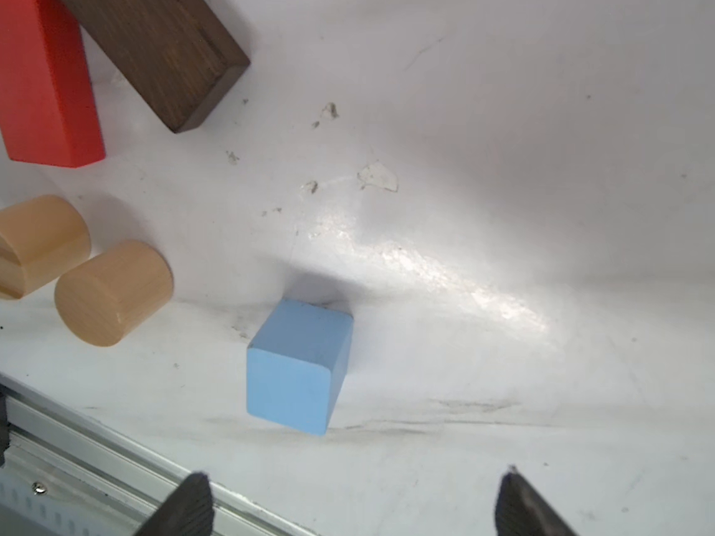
Q1. Looking at this photo, what's the depth of the light-blue cube at (299,366)?
A1. approx. 136 millimeters

Q2. The point at (316,247) — depth?
A2. approx. 151 millimeters

Q3. What's the depth of the point at (173,297) in this frame?
A3. approx. 177 millimeters

Q4. How far would I have to move to get from the point at (27,310) to the light-blue cube at (299,366) in a straight line?
A4. approx. 157 millimeters

Q5. How far is the point at (16,47) from me, looking through this camera?
A5. approx. 131 millimeters

Q6. The point at (201,276) and the point at (27,310): which one is nearer to the camera?
A6. the point at (201,276)

Q7. Depth estimate for the point at (40,504), please.
A7. approx. 276 millimeters

